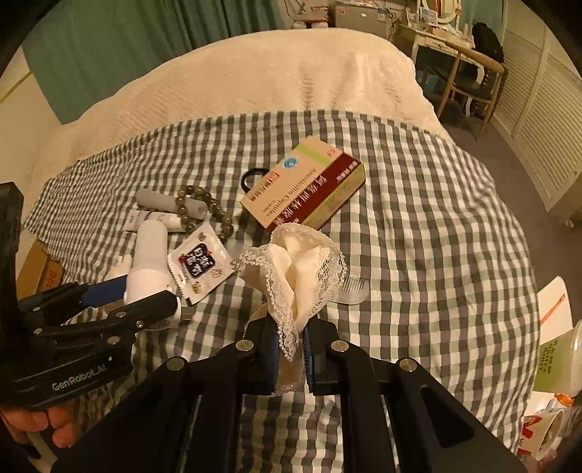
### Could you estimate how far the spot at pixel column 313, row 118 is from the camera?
Approximately 24.9 cm

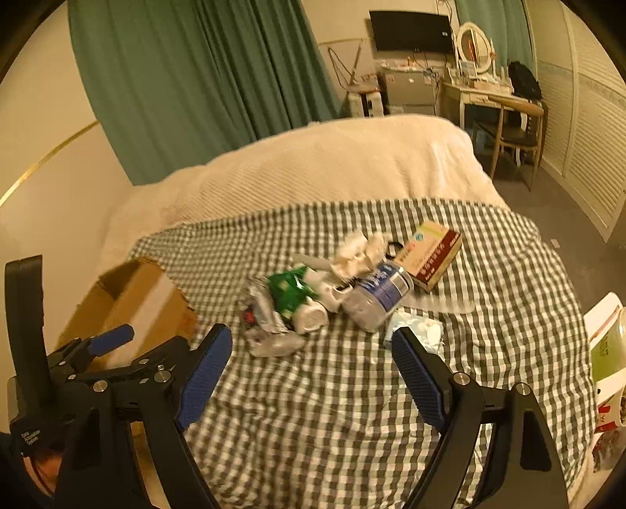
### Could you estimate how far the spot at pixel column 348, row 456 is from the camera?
Approximately 20.1 cm

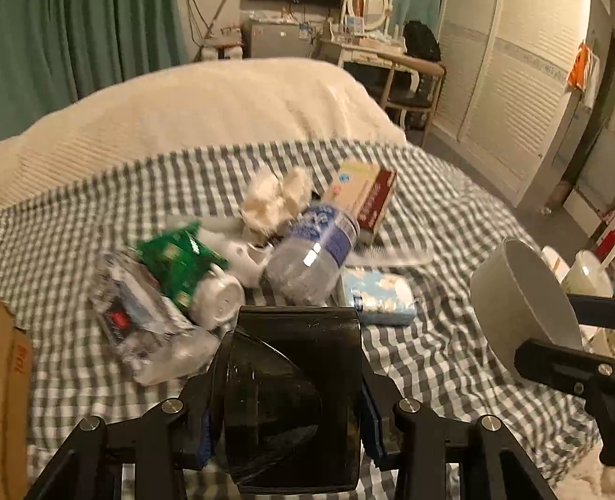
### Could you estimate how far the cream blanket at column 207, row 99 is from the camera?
Approximately 43.5 cm

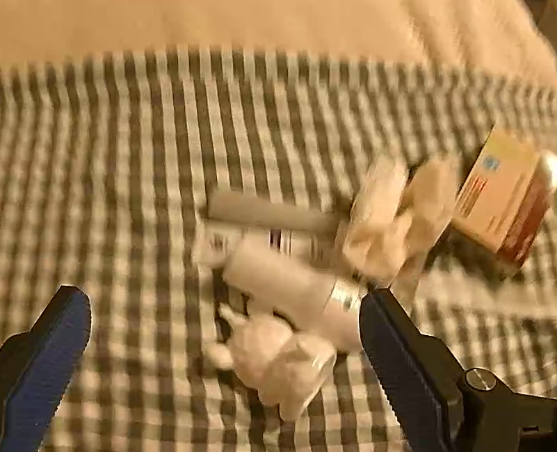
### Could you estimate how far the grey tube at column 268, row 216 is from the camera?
Approximately 28.0 cm

